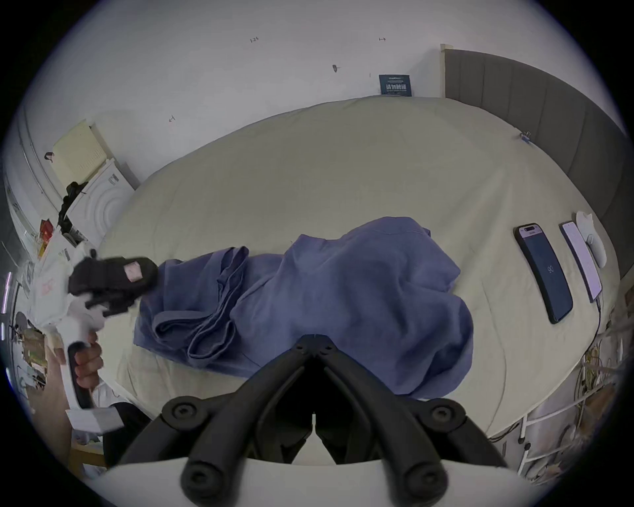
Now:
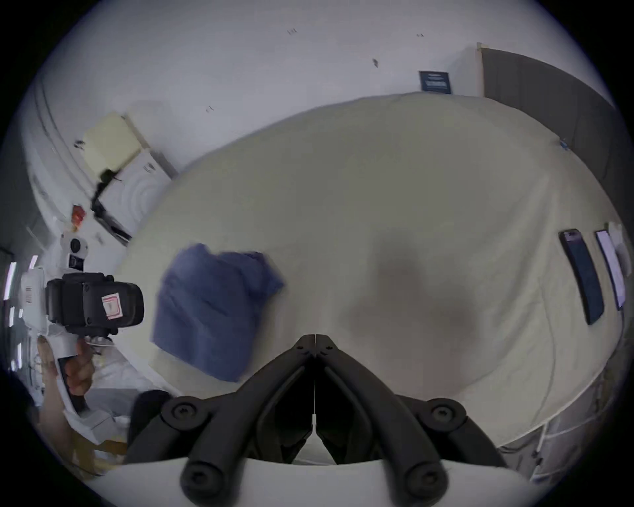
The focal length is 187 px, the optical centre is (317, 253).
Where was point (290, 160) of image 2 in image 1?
[236, 172]
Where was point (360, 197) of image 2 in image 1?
[291, 209]
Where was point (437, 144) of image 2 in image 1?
[381, 148]
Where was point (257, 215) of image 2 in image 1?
[200, 231]
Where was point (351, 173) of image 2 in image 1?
[287, 184]
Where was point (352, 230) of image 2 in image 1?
[279, 244]
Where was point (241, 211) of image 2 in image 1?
[188, 227]
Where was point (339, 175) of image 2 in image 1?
[276, 187]
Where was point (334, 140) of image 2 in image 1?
[280, 149]
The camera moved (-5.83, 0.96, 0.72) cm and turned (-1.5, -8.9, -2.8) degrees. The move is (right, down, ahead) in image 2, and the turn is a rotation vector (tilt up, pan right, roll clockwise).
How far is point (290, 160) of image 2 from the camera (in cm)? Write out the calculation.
Match in image 1: (236, 172)
Lens distortion: too large to triangulate
Depth ≈ 42.3 cm
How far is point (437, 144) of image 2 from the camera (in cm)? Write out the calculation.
Match in image 1: (381, 148)
Lens distortion: too large to triangulate
Depth ≈ 29.1 cm
